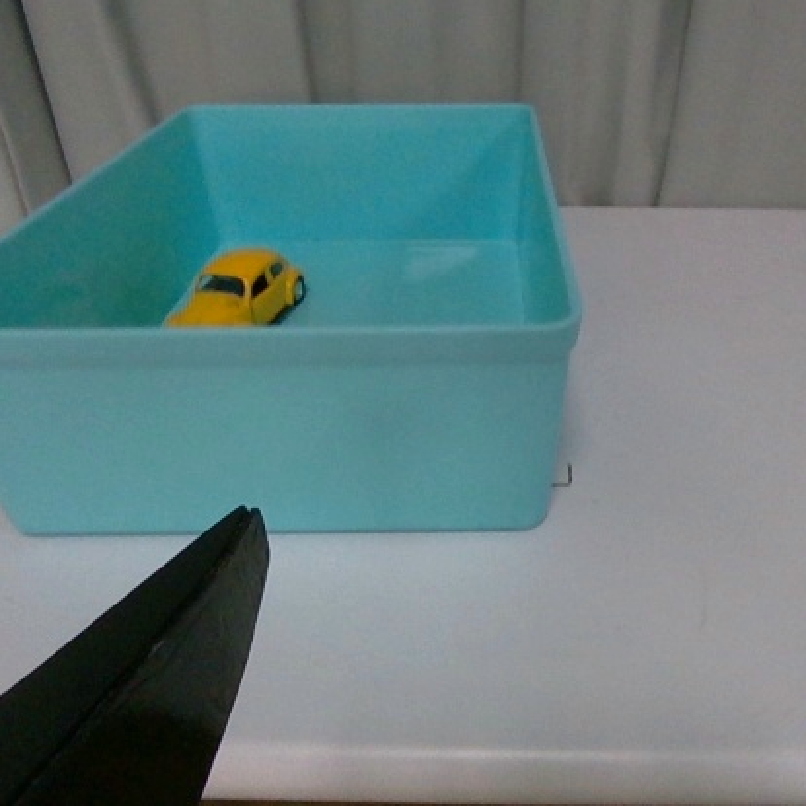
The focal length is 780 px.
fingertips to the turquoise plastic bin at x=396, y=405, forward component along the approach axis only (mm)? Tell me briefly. Around 162 millimeters to go.
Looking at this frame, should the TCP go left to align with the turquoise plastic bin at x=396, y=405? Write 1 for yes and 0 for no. 1
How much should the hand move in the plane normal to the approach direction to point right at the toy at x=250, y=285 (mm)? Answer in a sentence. The alignment correction needed for the toy at x=250, y=285 in the end effector's frame is 157 millimeters to the left and 130 millimeters down.
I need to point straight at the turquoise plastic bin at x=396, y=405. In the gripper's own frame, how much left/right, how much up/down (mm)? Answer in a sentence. Move 46 millimeters to the left and 93 millimeters down.
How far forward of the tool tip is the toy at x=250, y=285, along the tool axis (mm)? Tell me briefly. 346 millimeters ahead.
